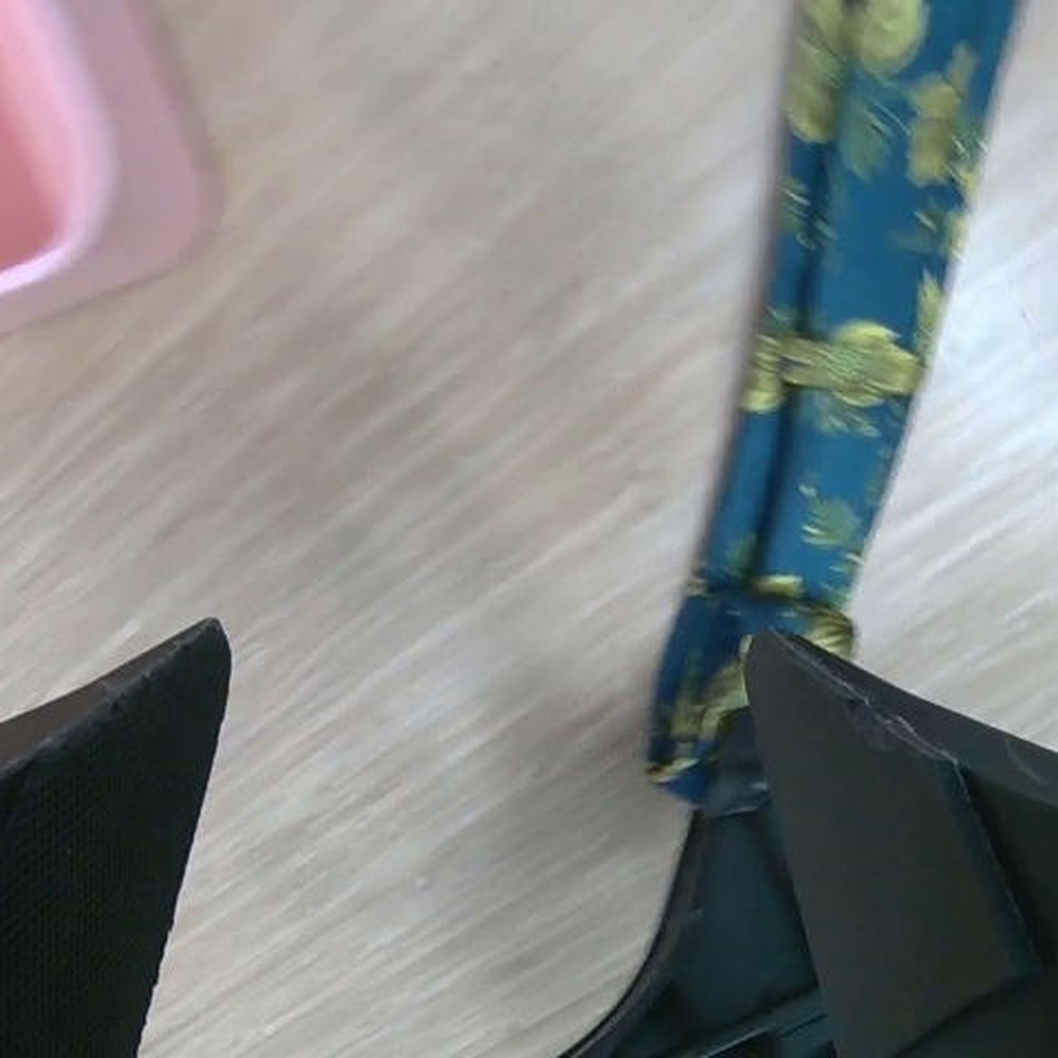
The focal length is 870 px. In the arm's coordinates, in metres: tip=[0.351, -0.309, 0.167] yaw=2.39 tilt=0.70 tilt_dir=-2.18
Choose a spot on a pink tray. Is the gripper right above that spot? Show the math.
Pink tray: at (5, 159)
Going straight down, the gripper lands at: (548, 507)
Gap right in the image ≈ -0.177 m
Gap up in the image ≈ 0.113 m
Image right, in the arm's axes = (cos(yaw), sin(yaw)) = (cos(2.39), sin(2.39)) = (-0.731, 0.683)
Image up, in the arm's axes = (-sin(yaw), cos(yaw)) = (-0.683, -0.731)
Move = gap right * image right + gap up * image up = -0.177 * (-0.731, 0.683) + 0.113 * (-0.683, -0.731) = (0.052, -0.203) m
Target = tip + move = (0.351, -0.309) + (0.052, -0.203) = (0.403, -0.512) m
Length of the move = sqrt(0.052^2 + (-0.203)^2) = 0.210 m
Lined up (within 0.02 m)? 0.210 >= 0.02, so no
